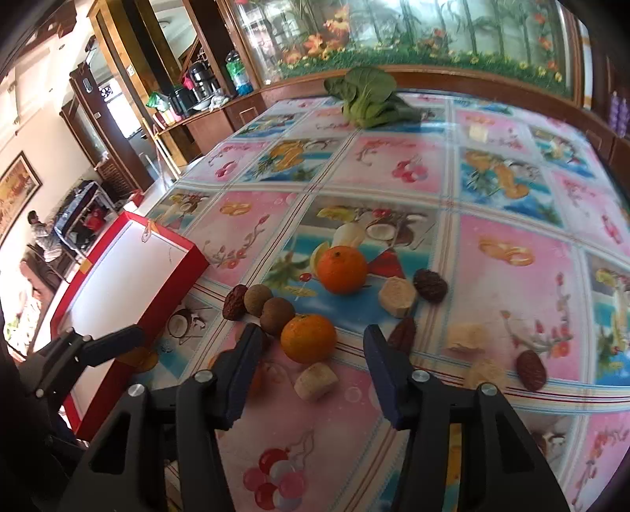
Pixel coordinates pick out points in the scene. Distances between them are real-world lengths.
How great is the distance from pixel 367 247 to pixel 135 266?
28.9 cm

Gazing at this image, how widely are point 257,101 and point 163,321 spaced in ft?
4.726

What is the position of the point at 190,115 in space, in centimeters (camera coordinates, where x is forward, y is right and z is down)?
(126.3, -83.0, -102.8)

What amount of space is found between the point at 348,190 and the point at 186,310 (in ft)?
0.652

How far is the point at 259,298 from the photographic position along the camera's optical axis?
0.543 ft

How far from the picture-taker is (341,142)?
1.038 feet

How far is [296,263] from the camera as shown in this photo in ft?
0.655

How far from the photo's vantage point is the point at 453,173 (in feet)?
0.709

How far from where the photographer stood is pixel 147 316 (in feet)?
0.578

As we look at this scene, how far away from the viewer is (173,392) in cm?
6.8

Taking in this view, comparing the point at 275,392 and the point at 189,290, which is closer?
the point at 275,392

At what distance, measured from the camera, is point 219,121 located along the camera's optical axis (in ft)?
4.017

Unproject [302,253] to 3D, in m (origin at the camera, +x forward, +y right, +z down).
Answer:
(0.205, -0.008, -0.011)

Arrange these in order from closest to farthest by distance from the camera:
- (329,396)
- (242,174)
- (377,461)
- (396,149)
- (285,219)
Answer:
(377,461)
(329,396)
(285,219)
(396,149)
(242,174)

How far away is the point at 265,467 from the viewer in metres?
0.107

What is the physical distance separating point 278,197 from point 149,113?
2076 millimetres

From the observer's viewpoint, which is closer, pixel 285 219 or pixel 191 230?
pixel 285 219

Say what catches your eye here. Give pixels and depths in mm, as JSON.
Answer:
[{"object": "pale chunk", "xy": [315, 381], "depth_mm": 119}]
